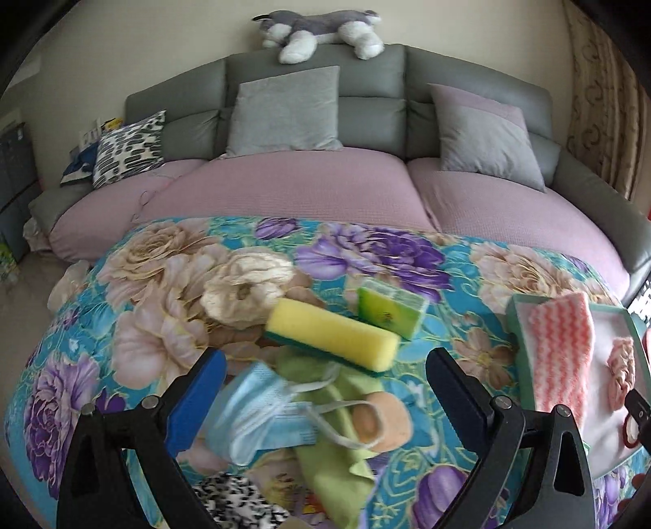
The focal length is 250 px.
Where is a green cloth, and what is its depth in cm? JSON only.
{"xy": [337, 447], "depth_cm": 14.6}
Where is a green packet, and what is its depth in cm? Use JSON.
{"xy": [390, 309], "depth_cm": 21.8}
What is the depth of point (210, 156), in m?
0.930
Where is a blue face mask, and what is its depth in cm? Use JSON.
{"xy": [260, 411], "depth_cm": 16.0}
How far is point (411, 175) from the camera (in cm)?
71.1
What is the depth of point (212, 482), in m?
0.120
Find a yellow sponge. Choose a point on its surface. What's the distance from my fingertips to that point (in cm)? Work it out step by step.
Where the fingertips would meet: at (323, 345), depth ≈ 13.1 cm
Yellow sponge: at (332, 332), depth ≈ 16.6 cm
Ahead = object depth − fingertip depth = 16.6 − 13.1 = 3.5 cm
Right of the fingertips ≈ 0.5 cm
Down from the fingertips ≈ 0.0 cm
Total distance = √(ahead² + right² + down²) = √(3.5² + 0.5² + 0.0²) = 3.5 cm
